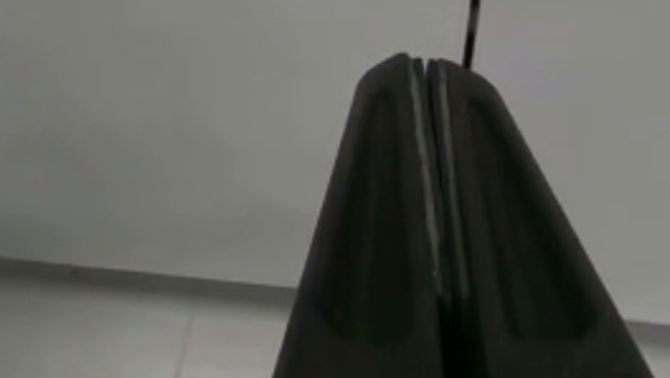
How far is the point at [168, 31] from where the picture was taken, in mm? Answer in JSON. Answer: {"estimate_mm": 427}
Checking: how far is the point at [265, 163] from my camera right now, in mm? Answer in JSON. Answer: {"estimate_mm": 549}
What's the depth to the point at [90, 11], in mm? Answer in JSON. Answer: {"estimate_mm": 417}
